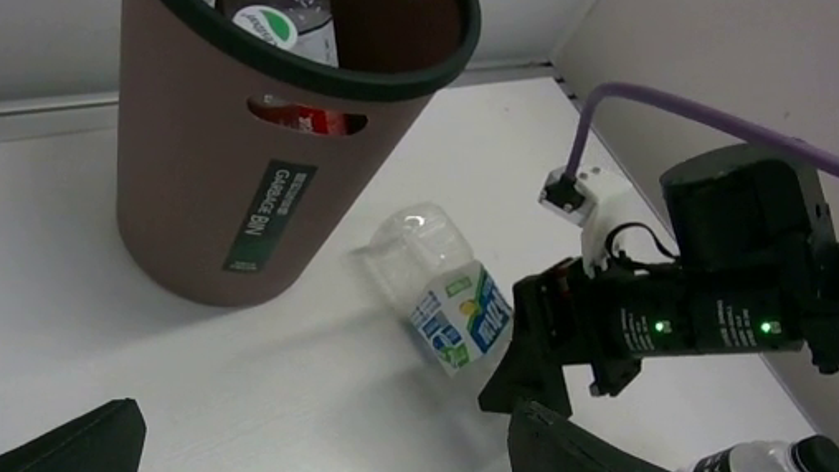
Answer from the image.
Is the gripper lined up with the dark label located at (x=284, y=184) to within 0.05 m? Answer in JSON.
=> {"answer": false}
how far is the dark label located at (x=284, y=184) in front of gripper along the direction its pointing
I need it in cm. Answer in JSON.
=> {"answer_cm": 21.6}
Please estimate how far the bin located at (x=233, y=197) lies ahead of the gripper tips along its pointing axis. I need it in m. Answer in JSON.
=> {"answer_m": 0.219}
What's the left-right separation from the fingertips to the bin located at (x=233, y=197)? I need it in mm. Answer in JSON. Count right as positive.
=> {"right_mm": -57}
